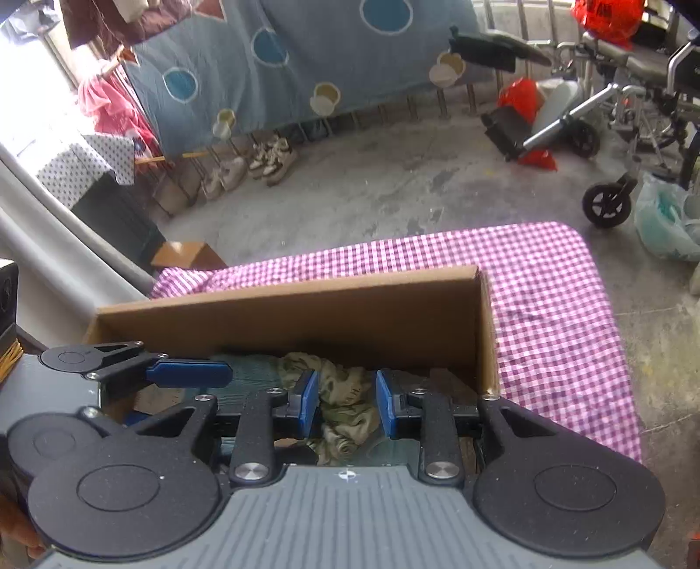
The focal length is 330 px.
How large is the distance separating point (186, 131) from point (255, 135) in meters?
0.42

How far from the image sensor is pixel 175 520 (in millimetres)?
45

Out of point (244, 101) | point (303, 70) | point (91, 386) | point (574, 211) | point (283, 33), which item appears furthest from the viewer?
point (244, 101)

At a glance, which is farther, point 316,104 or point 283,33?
point 316,104

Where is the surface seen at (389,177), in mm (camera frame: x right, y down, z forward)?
(151, -464, 1195)

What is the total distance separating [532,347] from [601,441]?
0.333ft

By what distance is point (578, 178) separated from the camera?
88.4cm

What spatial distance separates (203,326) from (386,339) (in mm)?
148

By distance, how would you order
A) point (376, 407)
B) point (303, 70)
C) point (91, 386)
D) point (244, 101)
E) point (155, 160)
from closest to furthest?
point (91, 386) → point (376, 407) → point (303, 70) → point (244, 101) → point (155, 160)

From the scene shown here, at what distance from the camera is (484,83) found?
1132 millimetres

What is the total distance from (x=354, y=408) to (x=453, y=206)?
0.94 metres

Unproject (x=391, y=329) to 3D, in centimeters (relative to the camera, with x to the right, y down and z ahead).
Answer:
(2.7, 2.0, 21.2)

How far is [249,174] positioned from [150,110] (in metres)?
0.74

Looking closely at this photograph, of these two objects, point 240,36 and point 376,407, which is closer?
point 376,407

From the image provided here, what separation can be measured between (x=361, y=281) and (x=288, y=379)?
0.10 metres

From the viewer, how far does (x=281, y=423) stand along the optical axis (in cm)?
8.9

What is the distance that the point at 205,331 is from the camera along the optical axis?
0.846 ft

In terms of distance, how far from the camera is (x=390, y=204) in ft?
3.62

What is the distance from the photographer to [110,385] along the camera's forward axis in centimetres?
15.0

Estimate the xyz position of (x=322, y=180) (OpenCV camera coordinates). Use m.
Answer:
(-0.118, -0.500, 1.329)

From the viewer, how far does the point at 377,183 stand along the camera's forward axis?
1197mm

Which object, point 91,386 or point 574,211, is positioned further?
point 574,211

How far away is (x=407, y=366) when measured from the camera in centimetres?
24.5
